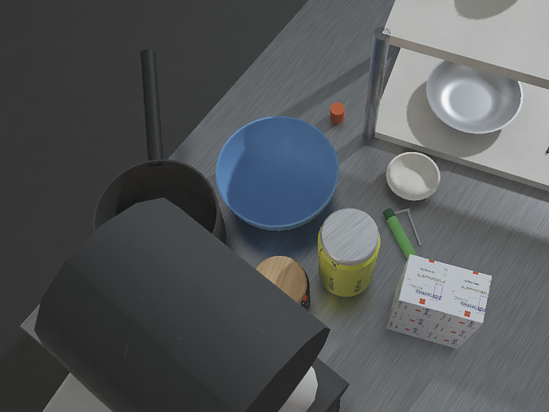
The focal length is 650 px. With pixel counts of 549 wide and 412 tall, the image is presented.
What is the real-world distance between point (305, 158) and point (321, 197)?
0.232ft

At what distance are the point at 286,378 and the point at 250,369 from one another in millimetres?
36

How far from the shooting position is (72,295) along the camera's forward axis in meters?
0.28

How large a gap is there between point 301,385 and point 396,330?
0.39 meters

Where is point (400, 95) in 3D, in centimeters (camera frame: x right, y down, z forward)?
(19.7, -17.3, 101.2)

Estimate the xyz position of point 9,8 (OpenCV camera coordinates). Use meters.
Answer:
(-0.799, -0.595, 1.982)

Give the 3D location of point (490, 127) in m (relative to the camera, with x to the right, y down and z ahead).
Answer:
(0.322, -0.118, 0.962)

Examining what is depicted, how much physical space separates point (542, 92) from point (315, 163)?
0.37 meters

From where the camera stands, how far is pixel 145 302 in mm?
269

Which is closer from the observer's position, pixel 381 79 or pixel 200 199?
pixel 381 79

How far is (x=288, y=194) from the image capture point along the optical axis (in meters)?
0.97

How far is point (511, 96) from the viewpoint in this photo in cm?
98.0

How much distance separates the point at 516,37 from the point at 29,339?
130.8 centimetres

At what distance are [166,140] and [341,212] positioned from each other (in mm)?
1058

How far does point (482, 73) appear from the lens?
3.301ft

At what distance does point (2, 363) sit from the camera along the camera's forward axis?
5.127 feet

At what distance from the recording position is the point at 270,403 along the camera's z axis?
11.50 inches

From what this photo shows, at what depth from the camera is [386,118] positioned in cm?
99.7

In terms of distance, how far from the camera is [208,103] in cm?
180.6
